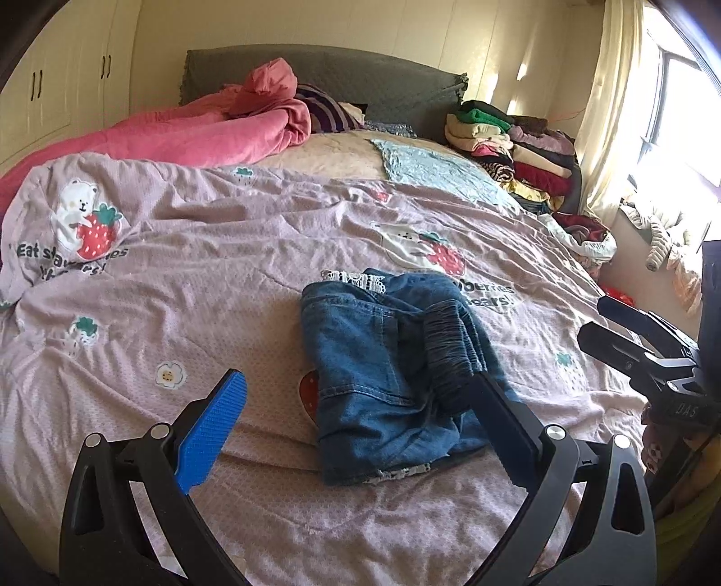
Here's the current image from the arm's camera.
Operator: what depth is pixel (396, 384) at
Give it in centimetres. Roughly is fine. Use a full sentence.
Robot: The camera is separated from pixel (396, 384) by 20 cm.
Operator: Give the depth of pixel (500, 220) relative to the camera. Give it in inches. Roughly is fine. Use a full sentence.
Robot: The range from the camera to pixel (500, 220) is 24 in.
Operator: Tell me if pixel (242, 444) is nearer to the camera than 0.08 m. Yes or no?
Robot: no
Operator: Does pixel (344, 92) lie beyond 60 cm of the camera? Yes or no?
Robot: yes
